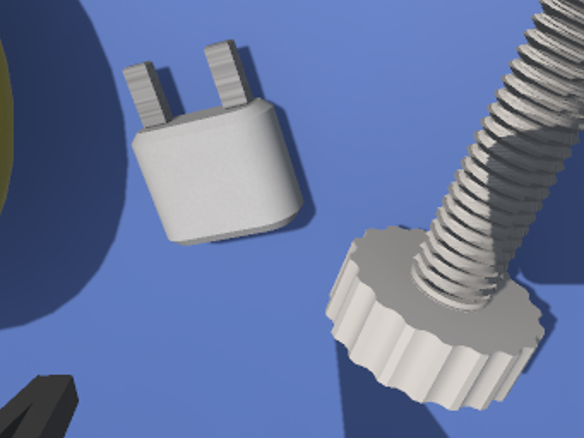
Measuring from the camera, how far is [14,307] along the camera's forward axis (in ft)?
0.817

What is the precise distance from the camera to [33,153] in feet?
0.738

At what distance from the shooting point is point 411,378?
0.161 metres

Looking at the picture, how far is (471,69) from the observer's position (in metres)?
0.180

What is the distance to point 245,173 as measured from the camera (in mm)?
187

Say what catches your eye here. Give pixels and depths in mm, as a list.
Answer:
- bolt (506,177): 153 mm
- charger (213,156): 188 mm

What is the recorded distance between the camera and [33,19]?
20.9 cm
